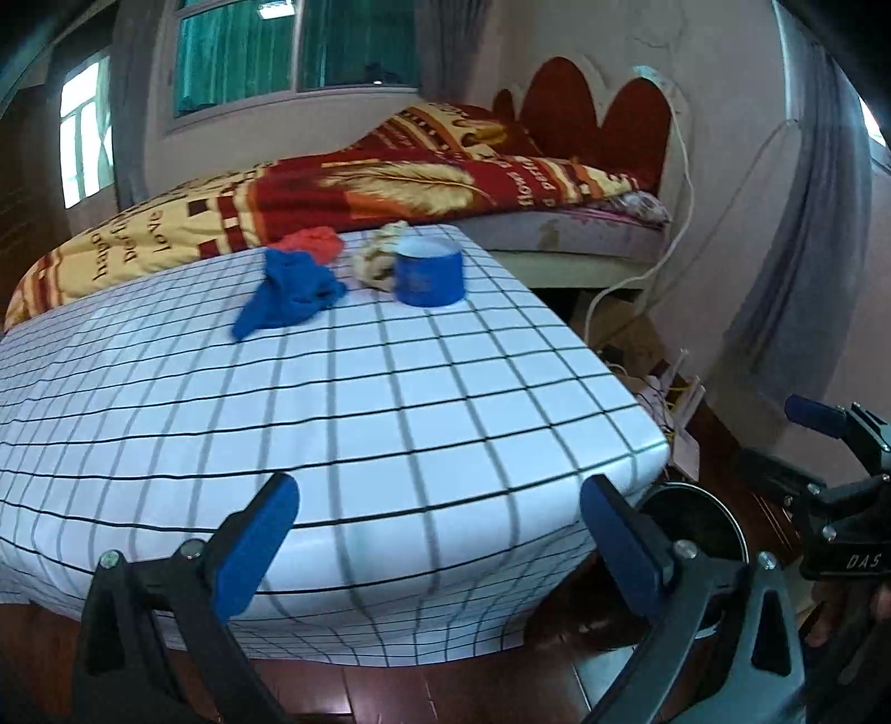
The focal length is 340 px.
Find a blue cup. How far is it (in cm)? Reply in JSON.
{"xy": [428, 272], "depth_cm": 30.6}
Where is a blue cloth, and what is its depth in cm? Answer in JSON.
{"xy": [295, 290], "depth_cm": 29.8}
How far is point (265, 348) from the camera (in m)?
0.275
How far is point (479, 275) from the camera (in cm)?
39.5
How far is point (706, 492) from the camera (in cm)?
36.9
